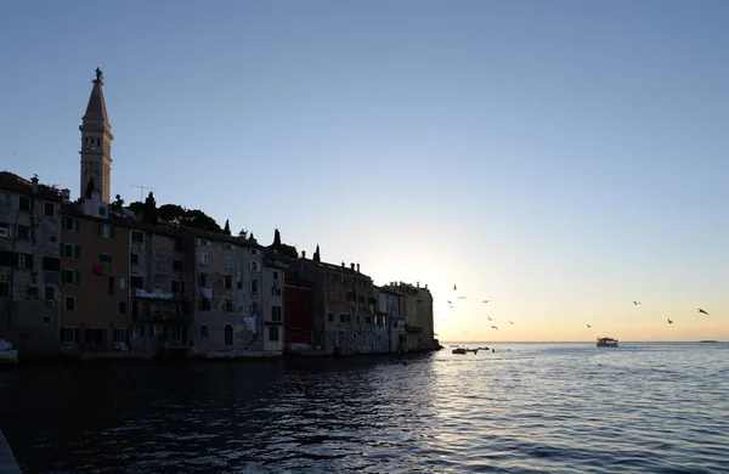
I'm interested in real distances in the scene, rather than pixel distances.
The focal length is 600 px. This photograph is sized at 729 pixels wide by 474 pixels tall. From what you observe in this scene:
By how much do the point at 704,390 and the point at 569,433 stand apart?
26560 mm

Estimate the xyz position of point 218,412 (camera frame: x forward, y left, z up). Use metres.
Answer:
(27.83, 6.75, -8.09)

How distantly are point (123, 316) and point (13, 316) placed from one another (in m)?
13.0

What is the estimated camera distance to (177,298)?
240ft

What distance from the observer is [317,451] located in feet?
63.5

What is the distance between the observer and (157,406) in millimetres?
29188

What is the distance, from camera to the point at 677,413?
103 ft

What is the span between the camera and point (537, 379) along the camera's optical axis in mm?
57031

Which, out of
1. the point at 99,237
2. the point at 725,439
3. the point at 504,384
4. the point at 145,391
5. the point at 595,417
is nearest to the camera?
the point at 725,439

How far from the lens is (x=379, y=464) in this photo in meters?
17.6

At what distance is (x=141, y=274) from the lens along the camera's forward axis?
69312 mm

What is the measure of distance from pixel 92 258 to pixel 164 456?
51051 mm

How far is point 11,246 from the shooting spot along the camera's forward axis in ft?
182

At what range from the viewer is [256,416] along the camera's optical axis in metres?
27.2

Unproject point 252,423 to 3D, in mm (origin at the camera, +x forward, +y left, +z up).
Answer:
(24922, 4639, -7698)

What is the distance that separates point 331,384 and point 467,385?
37.3ft

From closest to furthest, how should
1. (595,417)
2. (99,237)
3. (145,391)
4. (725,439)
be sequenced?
(725,439) < (595,417) < (145,391) < (99,237)

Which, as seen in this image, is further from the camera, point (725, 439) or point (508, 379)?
point (508, 379)

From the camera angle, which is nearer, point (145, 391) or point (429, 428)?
point (429, 428)

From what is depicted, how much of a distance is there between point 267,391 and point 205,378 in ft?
35.3

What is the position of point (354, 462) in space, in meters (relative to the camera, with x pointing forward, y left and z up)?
(17.80, 0.30, -6.64)

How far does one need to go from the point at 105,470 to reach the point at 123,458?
153cm

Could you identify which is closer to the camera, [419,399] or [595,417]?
[595,417]
